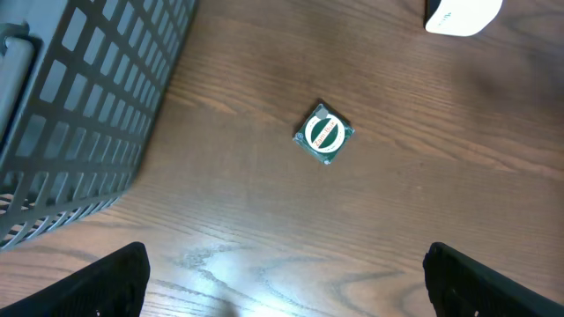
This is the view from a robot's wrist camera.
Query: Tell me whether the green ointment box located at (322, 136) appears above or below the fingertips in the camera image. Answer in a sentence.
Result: In the camera image, the green ointment box located at (322, 136) is above the fingertips.
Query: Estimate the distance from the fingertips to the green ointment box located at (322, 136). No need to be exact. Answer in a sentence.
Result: The green ointment box is located 32 cm from the end effector's fingertips.
